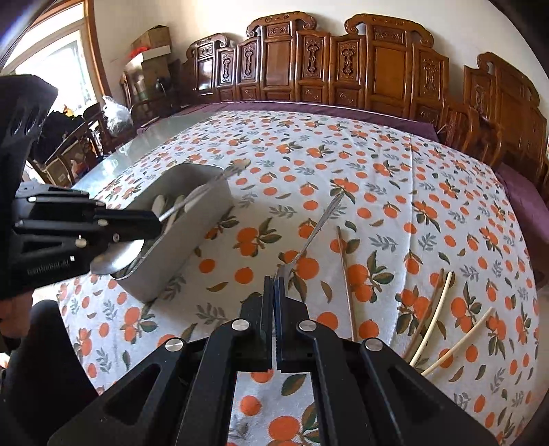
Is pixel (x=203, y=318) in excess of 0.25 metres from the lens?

no

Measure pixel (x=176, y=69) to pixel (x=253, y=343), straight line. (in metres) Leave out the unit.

2.332

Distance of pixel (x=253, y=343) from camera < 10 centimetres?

yes

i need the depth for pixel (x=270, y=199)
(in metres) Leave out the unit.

0.313

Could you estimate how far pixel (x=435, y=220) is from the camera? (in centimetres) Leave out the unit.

24.7

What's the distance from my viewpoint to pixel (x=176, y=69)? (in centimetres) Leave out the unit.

144.6

